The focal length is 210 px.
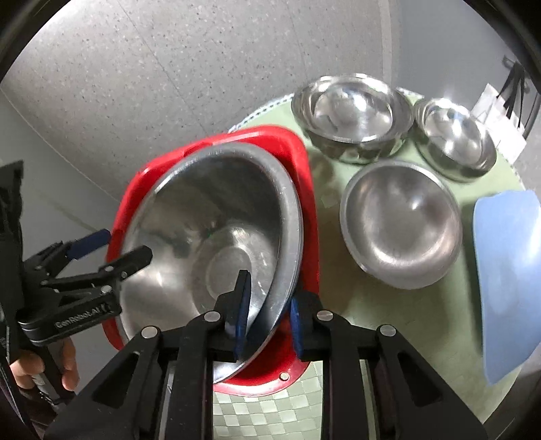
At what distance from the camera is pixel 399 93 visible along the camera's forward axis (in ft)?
0.593

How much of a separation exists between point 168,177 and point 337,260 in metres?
0.183

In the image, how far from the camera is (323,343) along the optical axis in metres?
0.067

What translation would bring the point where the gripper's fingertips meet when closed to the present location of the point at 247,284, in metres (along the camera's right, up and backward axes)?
(-0.012, 0.005, 0.023)

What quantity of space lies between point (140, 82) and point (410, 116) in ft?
3.105

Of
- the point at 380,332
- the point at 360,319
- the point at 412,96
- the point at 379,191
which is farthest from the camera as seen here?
the point at 412,96

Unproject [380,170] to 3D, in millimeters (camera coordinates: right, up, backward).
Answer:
(107, 50, -175)

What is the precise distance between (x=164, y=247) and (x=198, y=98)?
0.860 metres

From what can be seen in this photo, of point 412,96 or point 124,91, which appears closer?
point 412,96

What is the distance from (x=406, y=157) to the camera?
200 millimetres

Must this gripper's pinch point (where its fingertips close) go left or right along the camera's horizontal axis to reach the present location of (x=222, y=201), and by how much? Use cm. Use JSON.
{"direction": "left", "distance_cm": 4.7}

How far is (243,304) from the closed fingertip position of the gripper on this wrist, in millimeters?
40

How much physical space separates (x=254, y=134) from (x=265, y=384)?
20.6cm

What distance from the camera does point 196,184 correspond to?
0.202 m

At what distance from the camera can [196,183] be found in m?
0.202

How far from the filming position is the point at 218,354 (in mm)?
66

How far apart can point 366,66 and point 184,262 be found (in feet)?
4.349

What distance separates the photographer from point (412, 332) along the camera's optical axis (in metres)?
0.127

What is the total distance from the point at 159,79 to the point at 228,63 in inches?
12.05

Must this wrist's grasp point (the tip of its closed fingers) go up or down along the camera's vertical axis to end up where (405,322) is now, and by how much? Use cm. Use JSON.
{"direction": "down", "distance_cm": 4.6}

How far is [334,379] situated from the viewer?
0.149 ft

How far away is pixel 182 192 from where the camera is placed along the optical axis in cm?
20.5

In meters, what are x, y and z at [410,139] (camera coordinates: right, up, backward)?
(0.185, 0.110, -0.210)

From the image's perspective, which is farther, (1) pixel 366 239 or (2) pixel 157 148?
(2) pixel 157 148

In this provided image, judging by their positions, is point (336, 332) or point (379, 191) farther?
point (379, 191)

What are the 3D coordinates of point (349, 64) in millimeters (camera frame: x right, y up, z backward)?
(450, 877, -838)

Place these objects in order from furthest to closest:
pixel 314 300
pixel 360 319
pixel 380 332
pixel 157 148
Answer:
pixel 157 148
pixel 360 319
pixel 314 300
pixel 380 332
